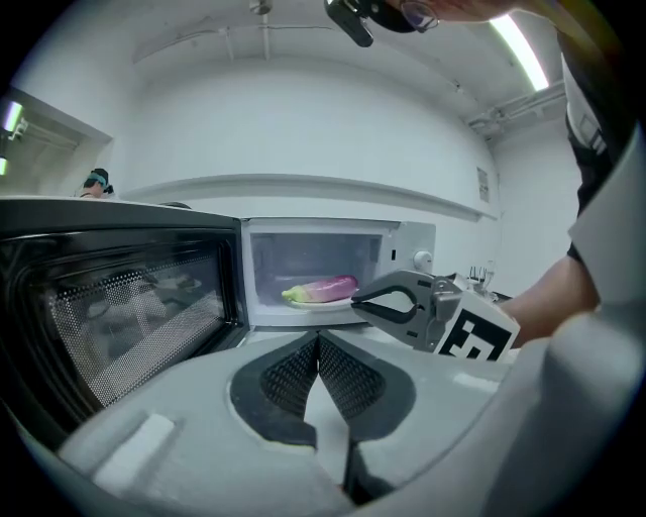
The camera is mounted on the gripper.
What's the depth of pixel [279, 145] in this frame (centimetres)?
113.3 cm
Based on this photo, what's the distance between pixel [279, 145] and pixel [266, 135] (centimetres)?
15.7 cm
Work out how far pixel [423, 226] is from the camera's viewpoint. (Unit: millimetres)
294 mm
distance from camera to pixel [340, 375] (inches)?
3.0 in
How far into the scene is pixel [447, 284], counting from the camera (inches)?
5.4 in
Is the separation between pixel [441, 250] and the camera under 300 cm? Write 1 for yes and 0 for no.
1
